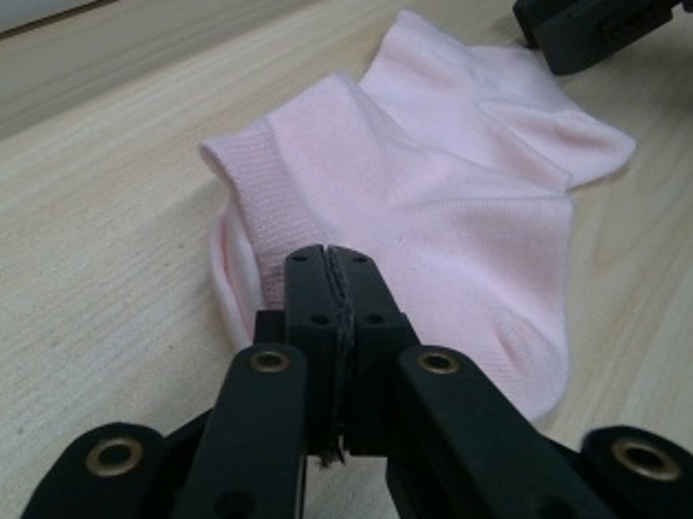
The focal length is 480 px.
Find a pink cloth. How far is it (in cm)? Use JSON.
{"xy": [414, 166], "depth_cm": 13.5}
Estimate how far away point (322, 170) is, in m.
0.124
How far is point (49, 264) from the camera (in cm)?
11.7
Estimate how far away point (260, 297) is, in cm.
10.4
